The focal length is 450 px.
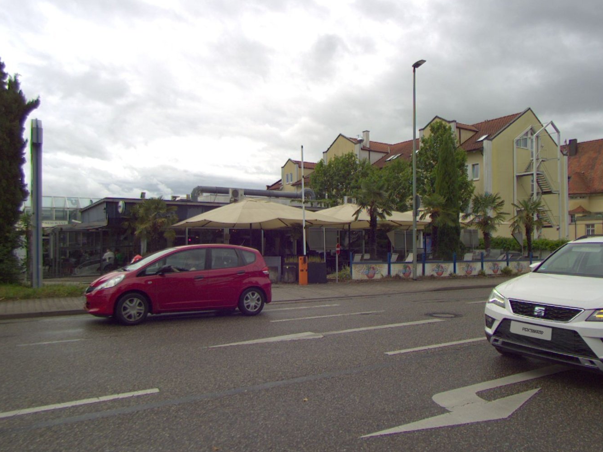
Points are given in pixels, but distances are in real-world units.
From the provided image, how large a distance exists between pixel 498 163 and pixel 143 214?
3419 cm

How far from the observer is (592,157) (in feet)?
215

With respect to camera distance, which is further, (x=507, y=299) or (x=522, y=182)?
(x=522, y=182)

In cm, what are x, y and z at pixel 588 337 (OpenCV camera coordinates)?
(291, 109, 468)

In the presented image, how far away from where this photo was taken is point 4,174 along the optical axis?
1294cm

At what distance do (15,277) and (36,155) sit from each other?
351 centimetres

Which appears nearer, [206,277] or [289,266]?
[206,277]

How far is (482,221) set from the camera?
2344cm

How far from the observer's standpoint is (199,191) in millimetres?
45433

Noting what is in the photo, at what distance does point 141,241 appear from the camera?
23.9 meters

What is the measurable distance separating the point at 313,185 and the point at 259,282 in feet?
132

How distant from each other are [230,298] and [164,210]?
12.6 m

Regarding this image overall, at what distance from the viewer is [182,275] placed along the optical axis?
8.64 metres

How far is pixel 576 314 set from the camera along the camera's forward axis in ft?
15.8

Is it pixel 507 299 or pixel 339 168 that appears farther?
pixel 339 168

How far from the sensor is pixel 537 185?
1809 inches

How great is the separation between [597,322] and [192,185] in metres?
36.5

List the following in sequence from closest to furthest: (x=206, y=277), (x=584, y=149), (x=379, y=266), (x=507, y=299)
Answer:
(x=507, y=299) < (x=206, y=277) < (x=379, y=266) < (x=584, y=149)

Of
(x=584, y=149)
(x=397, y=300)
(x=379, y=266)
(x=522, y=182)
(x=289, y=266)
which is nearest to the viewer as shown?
(x=397, y=300)

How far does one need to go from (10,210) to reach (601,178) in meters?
69.9

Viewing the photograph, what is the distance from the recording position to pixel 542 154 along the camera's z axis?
45477 mm

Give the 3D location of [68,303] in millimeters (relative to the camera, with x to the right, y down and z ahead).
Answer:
(-5343, 1711, 9903)

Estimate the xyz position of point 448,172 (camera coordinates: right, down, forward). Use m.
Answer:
(7.32, -2.54, 22.86)
